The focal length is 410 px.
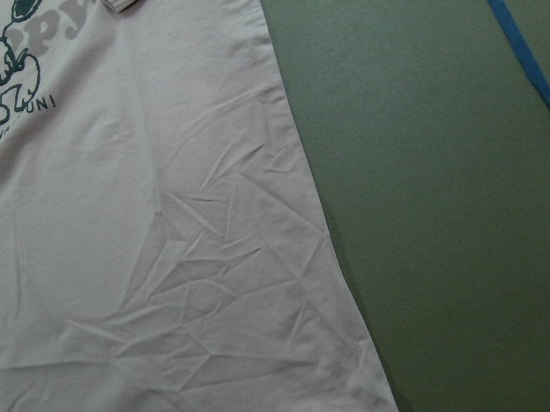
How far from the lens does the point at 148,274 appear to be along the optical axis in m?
0.29

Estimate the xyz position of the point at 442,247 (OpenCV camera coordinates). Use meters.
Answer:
(0.105, 0.026, 0.256)

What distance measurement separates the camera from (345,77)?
294 millimetres

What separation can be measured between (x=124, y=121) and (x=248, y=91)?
0.338 ft

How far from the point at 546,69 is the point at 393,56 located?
99mm

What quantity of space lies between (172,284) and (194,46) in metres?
0.19

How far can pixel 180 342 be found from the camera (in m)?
0.28

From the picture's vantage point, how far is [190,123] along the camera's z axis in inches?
12.33

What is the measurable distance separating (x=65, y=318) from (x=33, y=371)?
4.4 cm

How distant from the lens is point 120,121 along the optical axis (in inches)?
12.87

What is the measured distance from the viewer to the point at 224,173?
0.30m

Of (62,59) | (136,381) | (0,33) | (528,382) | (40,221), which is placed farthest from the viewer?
(0,33)

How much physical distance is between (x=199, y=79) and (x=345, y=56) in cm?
11.4

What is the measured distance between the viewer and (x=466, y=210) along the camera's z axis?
0.844 feet

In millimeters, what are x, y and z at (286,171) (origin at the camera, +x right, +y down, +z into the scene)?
(8, -25, 288)

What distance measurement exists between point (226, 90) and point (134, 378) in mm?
218

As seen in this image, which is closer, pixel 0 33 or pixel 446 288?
pixel 446 288

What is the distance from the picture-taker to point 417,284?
0.25m

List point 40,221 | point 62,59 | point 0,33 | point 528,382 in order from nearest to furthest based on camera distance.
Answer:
point 528,382, point 40,221, point 62,59, point 0,33

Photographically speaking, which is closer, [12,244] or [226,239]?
[226,239]

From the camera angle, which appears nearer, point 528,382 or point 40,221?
point 528,382

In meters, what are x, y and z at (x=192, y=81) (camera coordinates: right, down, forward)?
(-0.065, -0.098, 0.322)

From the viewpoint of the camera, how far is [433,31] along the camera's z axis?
0.29m
